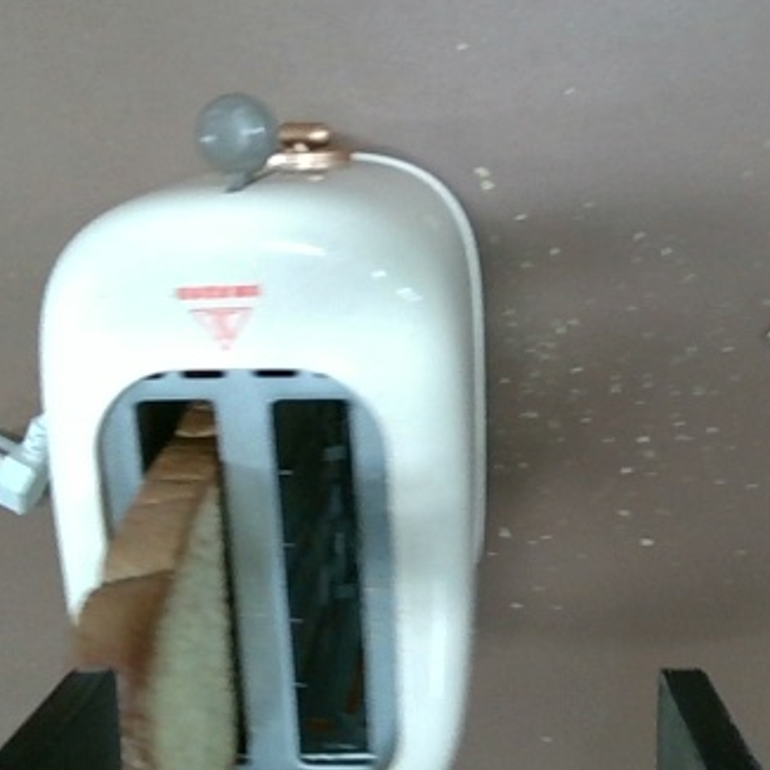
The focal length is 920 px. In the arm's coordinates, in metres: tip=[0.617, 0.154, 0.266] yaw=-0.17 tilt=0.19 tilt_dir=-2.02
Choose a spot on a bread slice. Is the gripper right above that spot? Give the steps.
Bread slice: at (154, 622)
Where the gripper would land: (435, 449)
Gap right in the image ≈ -0.068 m
Gap up in the image ≈ -0.024 m
Image right, in the arm's axes = (cos(yaw), sin(yaw)) = (cos(-0.17), sin(-0.17)) = (0.986, -0.169)
Image up, in the arm's axes = (-sin(yaw), cos(yaw)) = (0.169, 0.986)
Move = gap right · image right + gap up · image up = -0.068 · (0.986, -0.169) + (-0.024) · (0.169, 0.986) = (-0.071, -0.012) m
New position = tip + move = (0.617, 0.154) + (-0.071, -0.012) = (0.546, 0.142) m
Distance to move = √((-0.071)² + (-0.012)²) = 0.072 m
Lined up (within 0.02 m)? 0.072 ≥ 0.02, so no
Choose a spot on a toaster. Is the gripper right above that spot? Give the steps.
Toaster: at (286, 291)
Where the gripper would land: (435, 449)
Gap right in the image ≈ -0.041 m
Gap up in the image ≈ 0.049 m
Image right, in the arm's axes = (cos(yaw), sin(yaw)) = (cos(-0.17), sin(-0.17)) = (0.986, -0.169)
Image up, in the arm's axes = (-sin(yaw), cos(yaw)) = (0.169, 0.986)
Move = gap right · image right + gap up · image up = -0.041 · (0.986, -0.169) + 0.049 · (0.169, 0.986) = (-0.032, 0.055) m
New position = tip + move = (0.617, 0.154) + (-0.032, 0.055) = (0.585, 0.209) m
Distance to move = √((-0.032)² + 0.055²) = 0.064 m
Lined up (within 0.02 m)? 0.064 ≥ 0.02, so no
